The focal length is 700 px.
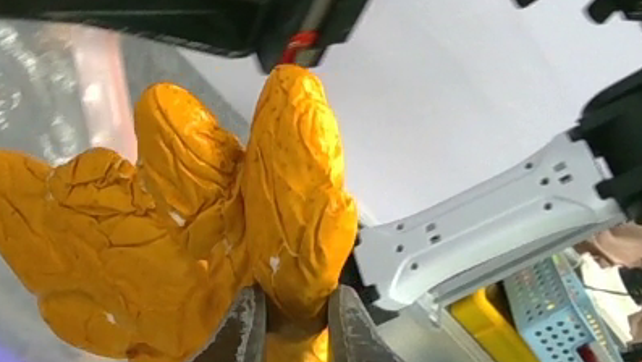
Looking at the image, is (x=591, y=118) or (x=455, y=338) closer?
(x=591, y=118)

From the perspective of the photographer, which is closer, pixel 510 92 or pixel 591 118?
pixel 591 118

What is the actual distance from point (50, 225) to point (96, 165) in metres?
0.021

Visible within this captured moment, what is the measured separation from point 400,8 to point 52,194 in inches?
25.03

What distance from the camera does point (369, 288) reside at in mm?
554

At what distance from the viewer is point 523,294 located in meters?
0.965

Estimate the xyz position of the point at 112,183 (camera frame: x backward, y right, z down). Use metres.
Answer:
(-0.176, -0.053, 0.001)

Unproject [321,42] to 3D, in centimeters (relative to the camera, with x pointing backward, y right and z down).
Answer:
(-21.8, 0.0, -4.2)

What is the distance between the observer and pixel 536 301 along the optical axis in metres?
0.938

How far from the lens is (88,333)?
0.180 metres

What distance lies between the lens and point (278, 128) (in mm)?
139

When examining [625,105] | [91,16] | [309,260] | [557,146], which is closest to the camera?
[309,260]

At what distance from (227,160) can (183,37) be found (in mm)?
75

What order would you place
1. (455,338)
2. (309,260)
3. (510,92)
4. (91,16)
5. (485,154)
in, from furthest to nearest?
(455,338) → (485,154) → (510,92) → (91,16) → (309,260)

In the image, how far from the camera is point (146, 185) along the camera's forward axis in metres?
0.170

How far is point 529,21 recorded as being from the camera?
755 mm

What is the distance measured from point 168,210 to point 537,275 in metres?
0.897

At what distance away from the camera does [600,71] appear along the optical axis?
0.776 meters

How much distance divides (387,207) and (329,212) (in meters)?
0.805

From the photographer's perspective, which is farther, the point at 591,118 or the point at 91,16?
the point at 591,118

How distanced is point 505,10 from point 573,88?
123 millimetres

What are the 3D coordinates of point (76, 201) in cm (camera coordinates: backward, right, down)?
(-18.0, -6.3, 0.5)

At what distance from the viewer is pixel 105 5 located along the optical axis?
0.204 metres
